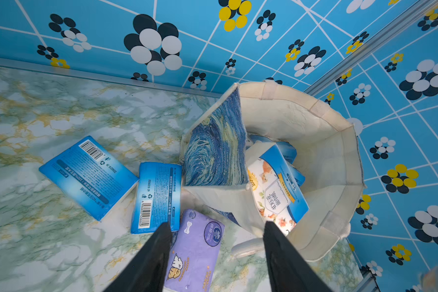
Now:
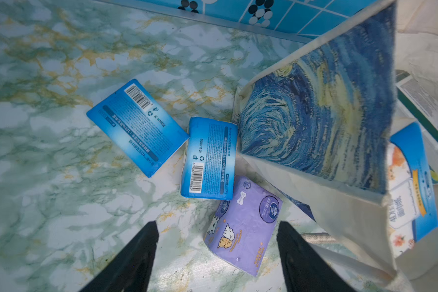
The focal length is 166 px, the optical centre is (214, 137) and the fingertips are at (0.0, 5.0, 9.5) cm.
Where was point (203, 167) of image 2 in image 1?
[151, 204]
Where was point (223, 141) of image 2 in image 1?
[169, 179]
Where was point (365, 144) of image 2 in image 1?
[239, 158]
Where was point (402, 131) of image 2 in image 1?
[267, 151]
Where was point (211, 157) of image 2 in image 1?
[159, 194]
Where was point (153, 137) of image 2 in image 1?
[104, 183]
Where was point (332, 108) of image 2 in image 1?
[228, 141]
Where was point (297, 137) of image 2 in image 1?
[216, 164]
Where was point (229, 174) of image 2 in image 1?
[176, 206]
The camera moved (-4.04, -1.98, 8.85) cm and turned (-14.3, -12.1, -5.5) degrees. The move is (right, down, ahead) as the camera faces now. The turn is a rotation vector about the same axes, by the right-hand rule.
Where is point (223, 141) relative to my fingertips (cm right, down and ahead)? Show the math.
In image 1: (169, 179)
Lens distortion: small
Corrected for the turn = (169, 179) rotated by (14.3, 12.1, 5.5) degrees = (204, 133)
Disparity in x = 204 − 223 = -19 px
Pixels from centre = 204 − 214 = -10 px
Depth = (focal length × move right − pixels from centre × move ahead) / disparity = (166 × (-4.04) − (-10) × 8.85) / (-19) = (-670.64 − (-88.5)) / (-19) = -582.14 / (-19) = 30.6 cm
Right of the camera = (x − centre x) × depth / focal length = (223 − 214) × 30.6 / 166 = 1.7 cm
Down from the camera = (y − centre y) × depth / focal length = (141 − 137) × 30.6 / 166 = 0.7 cm
From the fingertips = (right, down, depth) − fingertips = (1.7, 0.7, 30.6) − (0.0, 5.0, 9.5) = (1.7, -4.3, 21.1) cm
Between the fingers? no
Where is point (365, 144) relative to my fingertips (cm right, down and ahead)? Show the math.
In image 1: (239, 158)
Lens distortion: small
Corrected for the turn = (239, 158) rotated by (14.3, 12.1, 5.5) degrees = (276, 120)
Disparity in x = 276 − 365 = -89 px
Pixels from centre = 276 − 214 = 62 px
Depth = (focal length × move right − pixels from centre × move ahead) / disparity = (166 × (-4.04) − 62 × 8.85) / (-89) = (-670.64 − 548.7) / (-89) = -1219.34 / (-89) = 13.7 cm
Right of the camera = (x − centre x) × depth / focal length = (365 − 214) × 13.7 / 166 = 12.5 cm
Down from the camera = (y − centre y) × depth / focal length = (144 − 137) × 13.7 / 166 = 0.6 cm
From the fingertips = (right, down, depth) − fingertips = (12.5, 0.6, 13.7) − (0.0, 5.0, 9.5) = (12.5, -4.4, 4.2) cm
Between the fingers? no
